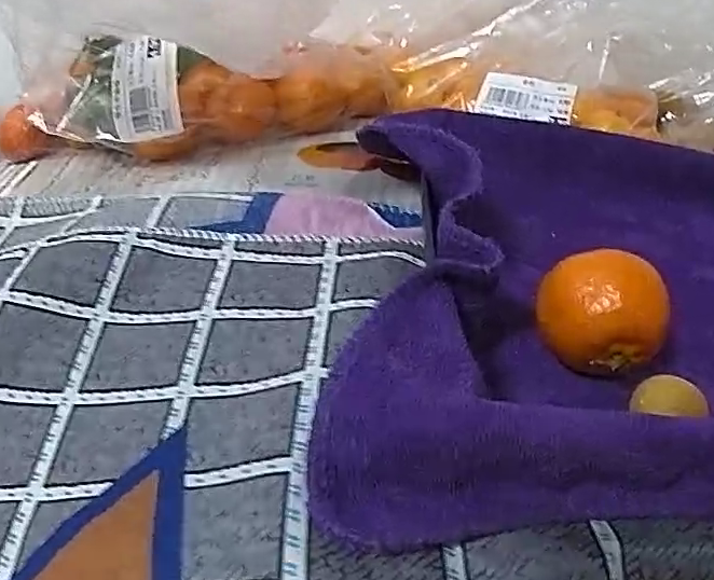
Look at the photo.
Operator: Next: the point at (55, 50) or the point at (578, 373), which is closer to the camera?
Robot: The point at (578, 373).
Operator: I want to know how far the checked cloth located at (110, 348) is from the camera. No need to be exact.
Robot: 9 inches.
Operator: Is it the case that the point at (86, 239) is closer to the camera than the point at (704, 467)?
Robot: No.
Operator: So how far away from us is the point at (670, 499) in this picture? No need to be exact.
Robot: 6 inches.
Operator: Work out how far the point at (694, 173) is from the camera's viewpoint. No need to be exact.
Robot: 12 inches.
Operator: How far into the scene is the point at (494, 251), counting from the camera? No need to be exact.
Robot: 8 inches.
